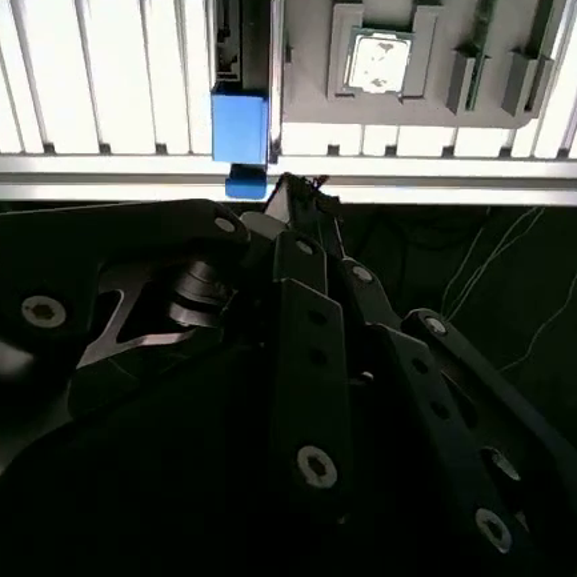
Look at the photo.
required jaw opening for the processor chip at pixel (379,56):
3.5 centimeters.
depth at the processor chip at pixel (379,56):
31.2 centimeters.
